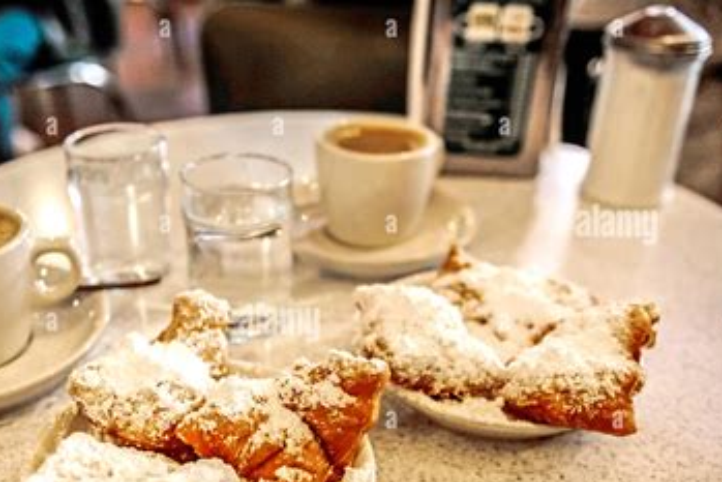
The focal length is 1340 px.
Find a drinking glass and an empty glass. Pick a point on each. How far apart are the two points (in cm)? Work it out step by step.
Drinking glass: pixel (238, 228), depth ≈ 73.7 cm
Empty glass: pixel (121, 201), depth ≈ 80.5 cm
Difference across the image ≈ 7.6 cm
Depth difference = 80.5 - 73.7 = 6.8 cm
Total distance = √(difference across the image² + depth difference²) = √(7.6² + 6.8²) = 10.2 cm
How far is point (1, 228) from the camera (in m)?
0.685
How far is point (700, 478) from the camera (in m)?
0.635
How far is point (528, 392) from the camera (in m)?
0.623
